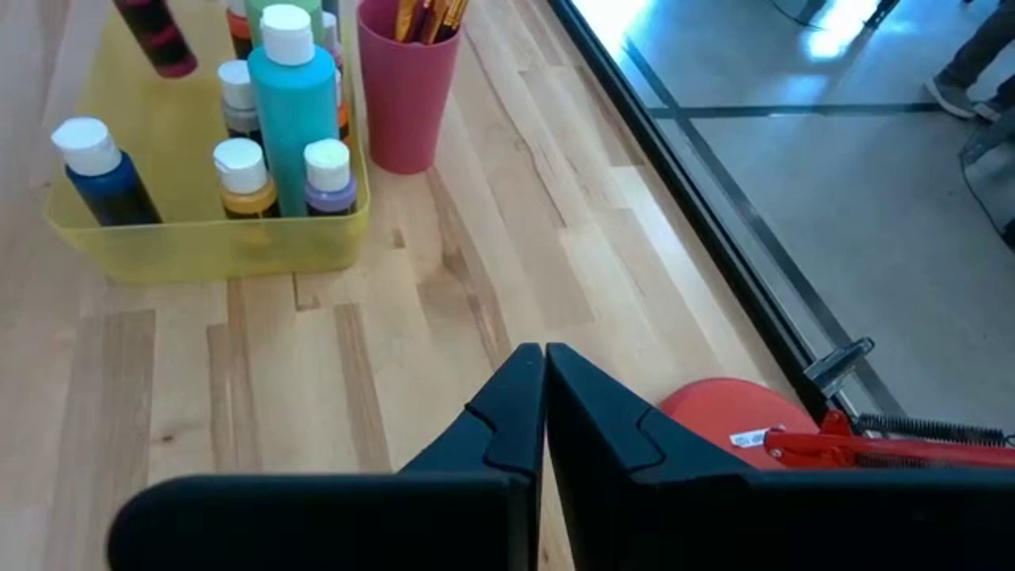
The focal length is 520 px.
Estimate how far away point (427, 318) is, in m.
0.382
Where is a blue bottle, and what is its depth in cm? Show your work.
Position in the image: (291, 64)
Opposite edges: (261, 115), (336, 100)
Span in pixels = √((336 − 261)² + (115 − 100)²) = 76 px
True span ≈ 4.5 cm
Distance = focal length × true span / span in pixels = 520 × 4.5 / 76 = 30.8 cm
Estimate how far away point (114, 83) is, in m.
0.393
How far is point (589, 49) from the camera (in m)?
0.625
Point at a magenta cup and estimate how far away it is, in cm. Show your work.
Position in the image: (406, 68)
Opposite edges: (365, 87), (449, 87)
Span in pixels = 449 − 365 = 84 px
True span ≈ 6.4 cm
Distance = focal length × true span / span in pixels = 520 × 6.4 / 84 = 39.6 cm
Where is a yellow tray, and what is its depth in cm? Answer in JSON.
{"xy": [160, 113], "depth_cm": 44.4}
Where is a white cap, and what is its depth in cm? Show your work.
Position in the image: (83, 140)
Opposite edges: (64, 161), (108, 133)
Span in pixels = √((108 − 64)² + (161 − 133)²) = 52 px
True span ≈ 2.7 cm
Distance = focal length × true span / span in pixels = 520 × 2.7 / 52 = 27.0 cm
